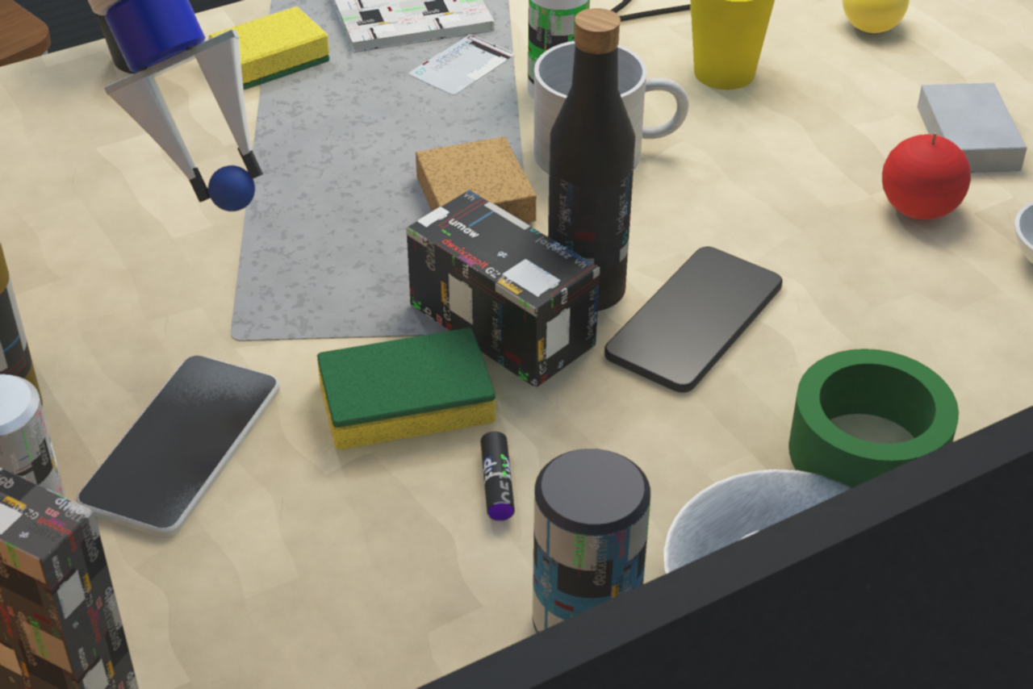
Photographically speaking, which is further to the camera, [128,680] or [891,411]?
[891,411]

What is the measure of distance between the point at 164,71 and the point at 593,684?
66.0 cm

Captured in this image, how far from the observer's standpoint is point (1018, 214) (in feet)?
4.135

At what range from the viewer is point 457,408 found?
1.114m

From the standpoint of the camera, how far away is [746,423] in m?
1.134

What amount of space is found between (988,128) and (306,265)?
572mm

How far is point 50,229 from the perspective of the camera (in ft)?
4.237

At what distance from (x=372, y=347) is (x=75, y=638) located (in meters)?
0.355

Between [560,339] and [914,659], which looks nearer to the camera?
[914,659]

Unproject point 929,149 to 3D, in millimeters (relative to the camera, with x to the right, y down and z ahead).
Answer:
(319, -151, 1268)

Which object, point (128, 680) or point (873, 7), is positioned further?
point (873, 7)

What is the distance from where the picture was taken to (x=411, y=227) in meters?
1.172

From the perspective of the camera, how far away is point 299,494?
3.554 ft

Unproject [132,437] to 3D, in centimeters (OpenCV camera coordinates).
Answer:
(-26.0, 6.3, 111.0)

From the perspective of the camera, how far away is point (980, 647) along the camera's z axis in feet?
2.502

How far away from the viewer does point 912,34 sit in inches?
59.48

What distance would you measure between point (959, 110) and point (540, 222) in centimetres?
37.4
